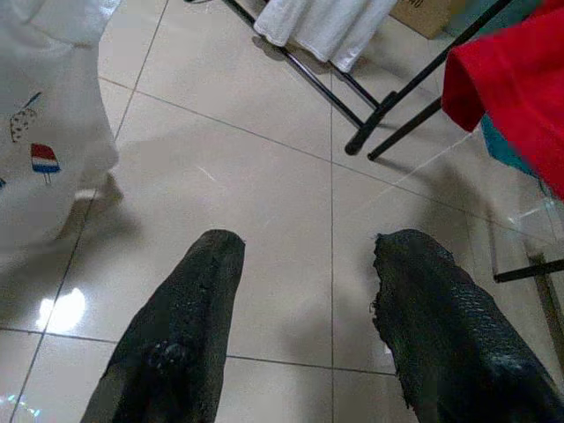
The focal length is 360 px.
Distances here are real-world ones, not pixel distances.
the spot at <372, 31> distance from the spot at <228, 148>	598 millimeters
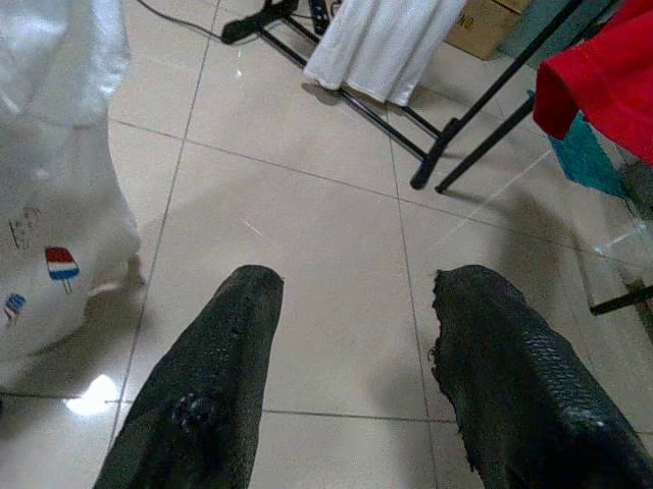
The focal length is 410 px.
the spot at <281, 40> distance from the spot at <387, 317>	920 millimeters
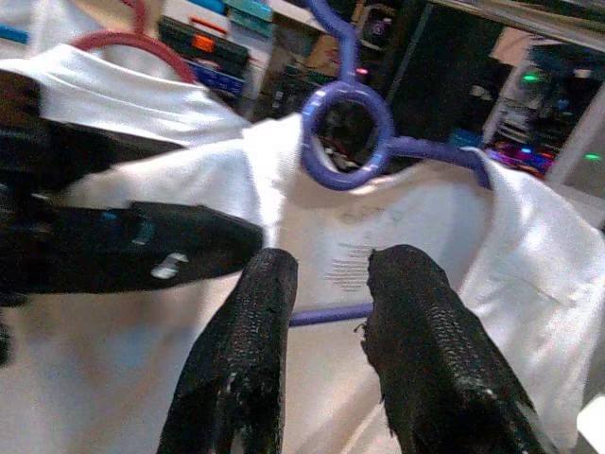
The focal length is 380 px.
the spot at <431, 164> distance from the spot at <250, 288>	209 millimeters
